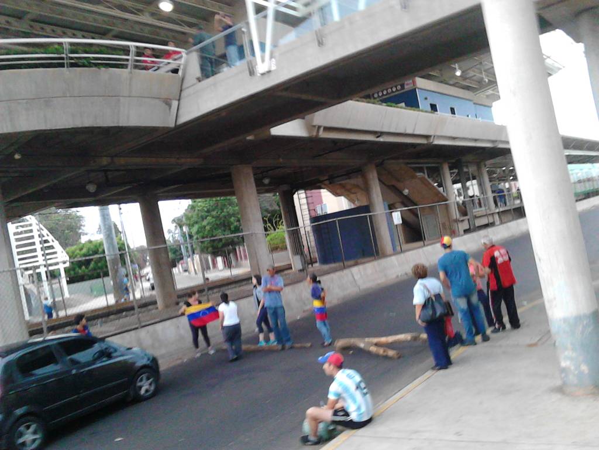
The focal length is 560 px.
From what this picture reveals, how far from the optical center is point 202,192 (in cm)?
3050

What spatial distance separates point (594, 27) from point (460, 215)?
30142 mm

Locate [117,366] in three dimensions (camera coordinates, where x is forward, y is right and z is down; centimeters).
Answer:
(947, -310, 241)

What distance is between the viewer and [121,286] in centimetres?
2925

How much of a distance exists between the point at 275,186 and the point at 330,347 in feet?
77.1

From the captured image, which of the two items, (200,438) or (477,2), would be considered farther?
(477,2)

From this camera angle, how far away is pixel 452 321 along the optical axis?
11.4m

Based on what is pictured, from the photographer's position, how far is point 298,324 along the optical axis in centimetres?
1568

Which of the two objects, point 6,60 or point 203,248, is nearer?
point 6,60

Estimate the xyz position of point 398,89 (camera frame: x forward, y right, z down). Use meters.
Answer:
(37.59, 6.67, -9.12)

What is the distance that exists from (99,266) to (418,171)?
28262 mm

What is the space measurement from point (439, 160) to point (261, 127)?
2441 cm

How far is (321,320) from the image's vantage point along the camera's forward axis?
1137 centimetres

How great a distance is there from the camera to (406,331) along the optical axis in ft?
38.3

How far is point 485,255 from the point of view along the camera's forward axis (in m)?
9.31

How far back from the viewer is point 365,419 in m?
6.15

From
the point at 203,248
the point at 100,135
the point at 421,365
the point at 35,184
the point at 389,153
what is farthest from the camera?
the point at 203,248

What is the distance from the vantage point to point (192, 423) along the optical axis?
8.01 meters

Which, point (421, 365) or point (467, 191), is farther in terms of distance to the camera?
point (467, 191)

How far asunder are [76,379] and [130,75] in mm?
7348

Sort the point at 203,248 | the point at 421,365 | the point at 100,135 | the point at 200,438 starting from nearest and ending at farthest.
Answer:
the point at 200,438
the point at 421,365
the point at 100,135
the point at 203,248

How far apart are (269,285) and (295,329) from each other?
3.14 m

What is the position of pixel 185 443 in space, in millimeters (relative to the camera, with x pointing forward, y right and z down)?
(7230, -1480, 2842)
